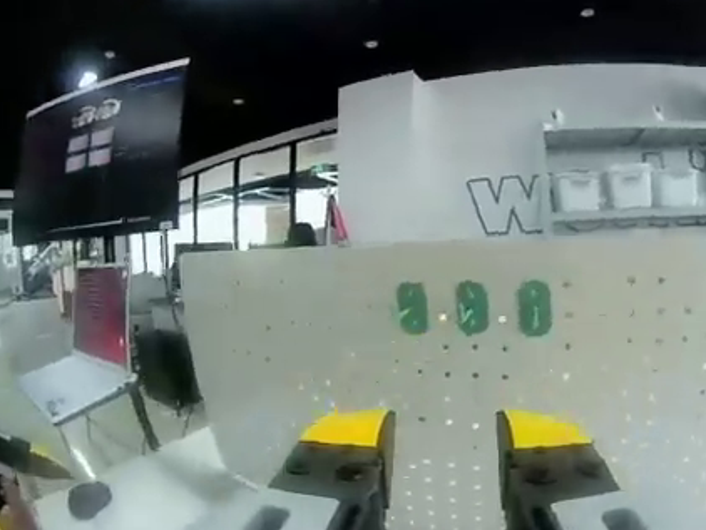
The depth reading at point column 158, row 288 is 3.549 metres.
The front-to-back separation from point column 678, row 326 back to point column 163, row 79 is 0.413 metres.
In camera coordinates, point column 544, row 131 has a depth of 1.800 metres.
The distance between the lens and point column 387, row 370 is 0.320 metres.
